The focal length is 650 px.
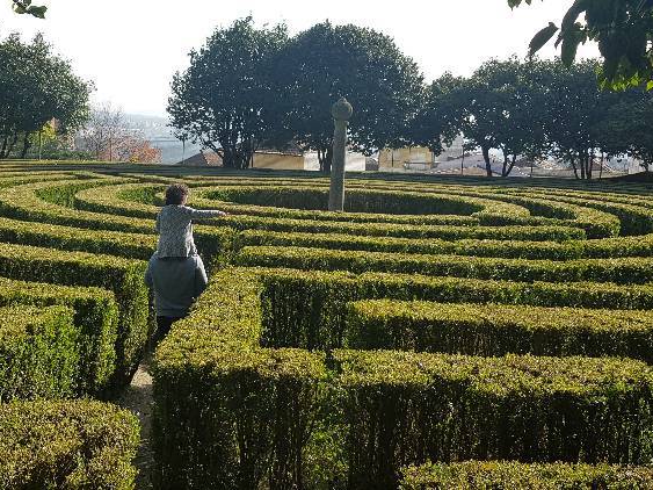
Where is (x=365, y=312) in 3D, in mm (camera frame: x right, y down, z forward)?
(443, 780, 7549)

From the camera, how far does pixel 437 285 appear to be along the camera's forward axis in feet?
29.9

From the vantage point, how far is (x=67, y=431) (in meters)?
4.27

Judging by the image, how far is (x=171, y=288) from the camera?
866 cm

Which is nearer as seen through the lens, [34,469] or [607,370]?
[34,469]

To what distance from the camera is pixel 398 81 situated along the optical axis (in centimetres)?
4644

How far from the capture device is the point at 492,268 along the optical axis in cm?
1052

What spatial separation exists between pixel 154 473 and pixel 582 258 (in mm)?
9161

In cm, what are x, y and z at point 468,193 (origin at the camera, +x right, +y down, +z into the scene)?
(519, -191, 2476)

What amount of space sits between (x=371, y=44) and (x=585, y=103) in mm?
14404

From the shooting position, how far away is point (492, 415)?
535cm

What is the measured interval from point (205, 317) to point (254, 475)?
6.31 feet

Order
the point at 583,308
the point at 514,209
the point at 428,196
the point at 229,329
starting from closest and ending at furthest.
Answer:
the point at 229,329 < the point at 583,308 < the point at 514,209 < the point at 428,196

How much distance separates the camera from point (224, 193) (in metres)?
22.2

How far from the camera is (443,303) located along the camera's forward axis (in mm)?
8427

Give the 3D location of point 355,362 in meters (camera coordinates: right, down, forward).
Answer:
(0.25, 1.04, 5.81)

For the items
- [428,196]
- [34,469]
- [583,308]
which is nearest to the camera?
[34,469]

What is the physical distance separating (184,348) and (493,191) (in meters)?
22.6

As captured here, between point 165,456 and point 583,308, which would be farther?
point 583,308

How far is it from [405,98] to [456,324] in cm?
4078

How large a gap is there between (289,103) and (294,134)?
235 centimetres

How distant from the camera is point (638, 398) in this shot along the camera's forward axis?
5.51 meters

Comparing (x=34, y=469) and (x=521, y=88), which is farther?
(x=521, y=88)
